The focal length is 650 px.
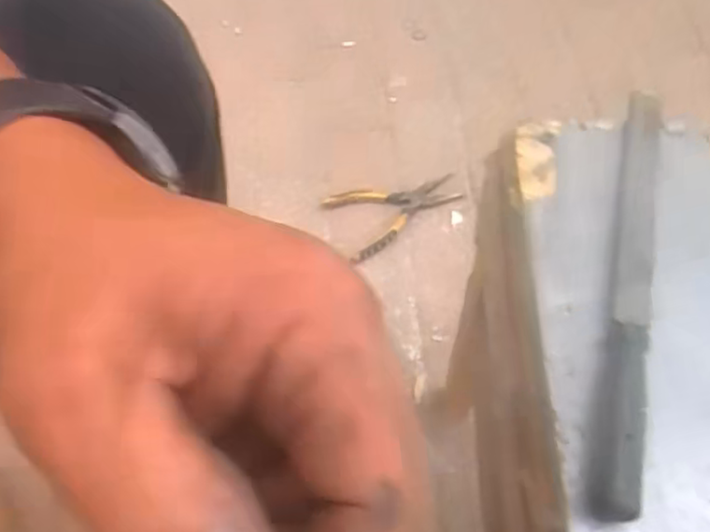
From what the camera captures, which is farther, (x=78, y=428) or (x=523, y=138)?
(x=523, y=138)

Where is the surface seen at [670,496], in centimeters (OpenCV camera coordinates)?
(12.3, 9.0, 25.2)

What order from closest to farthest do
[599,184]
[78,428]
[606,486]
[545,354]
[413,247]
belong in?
[78,428] < [606,486] < [545,354] < [599,184] < [413,247]

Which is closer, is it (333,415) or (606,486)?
(333,415)

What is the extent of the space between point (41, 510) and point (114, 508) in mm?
723

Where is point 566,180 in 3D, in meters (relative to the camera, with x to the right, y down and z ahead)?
(0.109, -0.044, 0.333)

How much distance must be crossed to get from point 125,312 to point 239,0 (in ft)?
4.848

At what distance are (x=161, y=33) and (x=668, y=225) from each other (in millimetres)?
298

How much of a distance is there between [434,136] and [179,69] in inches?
22.84

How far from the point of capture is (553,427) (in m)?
0.269

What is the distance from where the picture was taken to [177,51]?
0.394 meters

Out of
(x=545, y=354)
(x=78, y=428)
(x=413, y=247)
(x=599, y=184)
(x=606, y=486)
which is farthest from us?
(x=413, y=247)

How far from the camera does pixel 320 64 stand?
1.084m

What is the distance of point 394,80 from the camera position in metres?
1.002

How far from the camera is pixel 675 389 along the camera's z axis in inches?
10.82

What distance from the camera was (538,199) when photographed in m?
0.328

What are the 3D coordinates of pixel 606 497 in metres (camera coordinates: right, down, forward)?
(0.093, 0.086, 0.239)

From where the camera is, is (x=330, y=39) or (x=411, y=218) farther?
(x=330, y=39)

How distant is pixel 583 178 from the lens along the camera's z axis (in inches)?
13.06

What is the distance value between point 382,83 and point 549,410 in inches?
31.68

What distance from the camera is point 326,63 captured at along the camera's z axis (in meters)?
1.079

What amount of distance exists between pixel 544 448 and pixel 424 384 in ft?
1.574

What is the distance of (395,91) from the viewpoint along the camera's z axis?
99.5 centimetres
